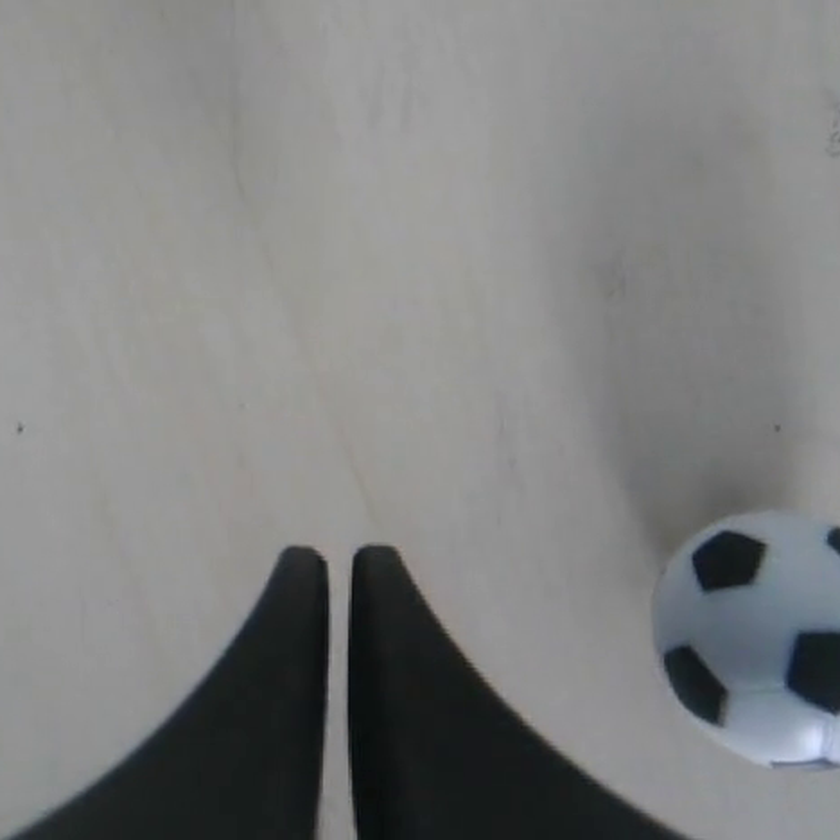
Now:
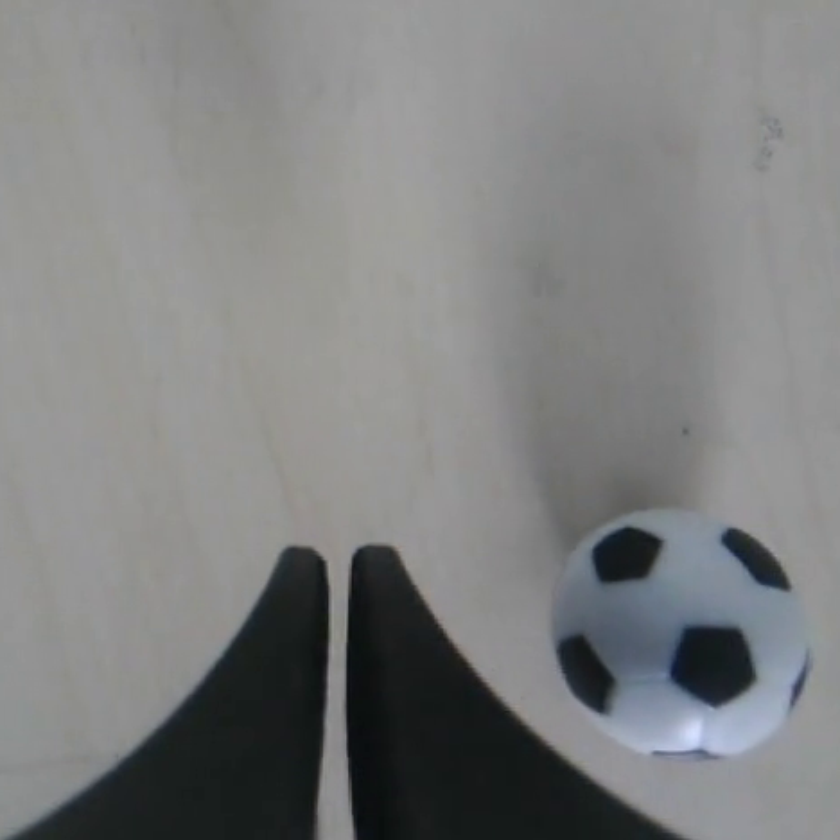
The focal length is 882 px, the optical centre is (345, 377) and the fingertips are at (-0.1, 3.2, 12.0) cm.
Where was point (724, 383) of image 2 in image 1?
[815, 377]
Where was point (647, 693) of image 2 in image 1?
[762, 703]
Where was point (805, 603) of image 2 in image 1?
out of view
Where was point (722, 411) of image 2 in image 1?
[816, 407]
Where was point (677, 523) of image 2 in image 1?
[779, 524]
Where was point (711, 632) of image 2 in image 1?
[825, 637]
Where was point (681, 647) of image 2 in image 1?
[794, 653]
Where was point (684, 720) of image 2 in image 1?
[803, 729]
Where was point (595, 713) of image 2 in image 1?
[708, 725]
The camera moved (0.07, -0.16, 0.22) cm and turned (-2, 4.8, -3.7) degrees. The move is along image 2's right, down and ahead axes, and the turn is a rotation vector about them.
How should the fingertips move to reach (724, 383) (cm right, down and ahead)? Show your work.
Same point in image 1: (815, 377)
Lens distortion: small
With the camera's turn undone = (815, 377) rotated by (2, -4.8, 3.7) degrees = (724, 374)
Disparity in y = 374 - 383 = -9 px, too small to triangulate
Depth by eye: about 13.9 cm
Right of the camera = (x - centre x) * depth / focal length = (724 - 345) * 13.9 / 882 = 6.0 cm
Down from the camera = (y - centre y) * depth / focal length = (383 - 377) * 13.9 / 882 = 0.1 cm
From the fingertips = (right, down, depth) - fingertips = (6.0, 0.1, 13.9) - (-0.1, 3.2, 12.0) = (6.1, -3.1, 1.9) cm
Would the fingertips close on that exact spot? no
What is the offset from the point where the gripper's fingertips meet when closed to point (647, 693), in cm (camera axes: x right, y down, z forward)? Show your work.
Same point in image 1: (762, 703)
Lens distortion: small, but the point shifts too little to triangulate reliably
Depth by eye: about 11.2 cm
Right of the camera = (x - centre x) * depth / focal length = (647 - 345) * 11.2 / 882 = 3.8 cm
Down from the camera = (y - centre y) * depth / focal length = (693 - 377) * 11.2 / 882 = 4.0 cm
From the fingertips = (right, down, depth) - fingertips = (3.8, 4.0, 11.2) - (-0.1, 3.2, 12.0) = (3.9, 0.8, -0.8) cm
Would the fingertips close on that exact spot? maybe
